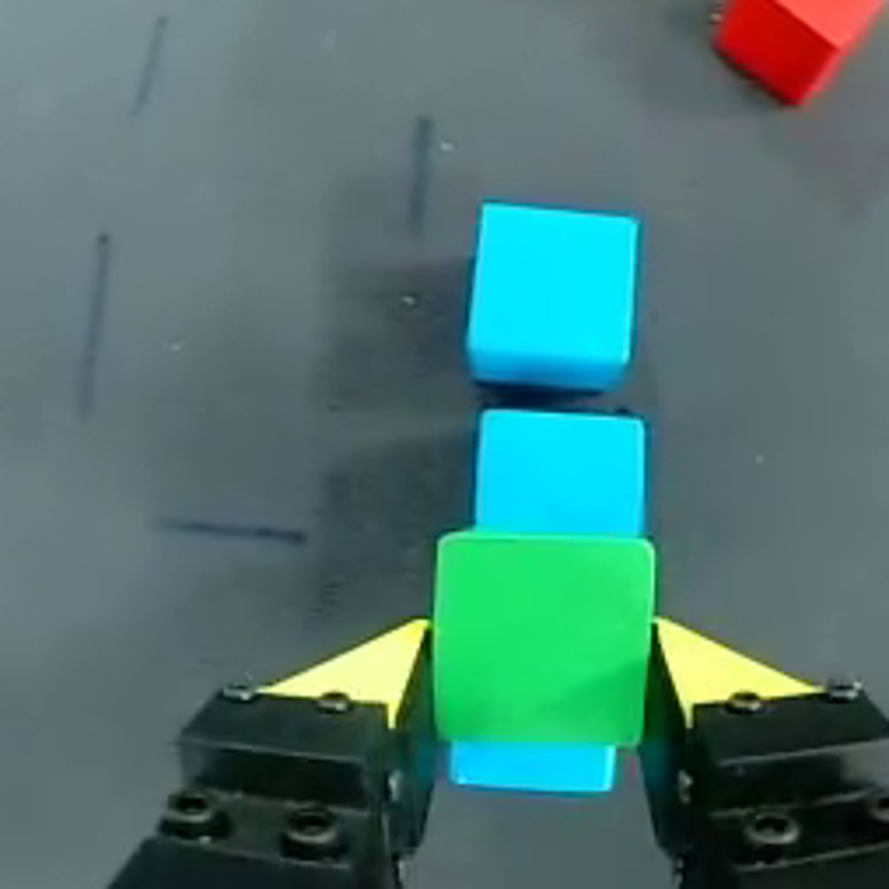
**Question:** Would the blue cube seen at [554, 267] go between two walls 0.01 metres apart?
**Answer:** no

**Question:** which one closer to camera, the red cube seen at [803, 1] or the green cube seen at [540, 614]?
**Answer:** green cube

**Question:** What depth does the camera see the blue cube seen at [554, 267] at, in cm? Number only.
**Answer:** 14.0

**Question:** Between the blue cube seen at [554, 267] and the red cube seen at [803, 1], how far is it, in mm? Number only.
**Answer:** 94

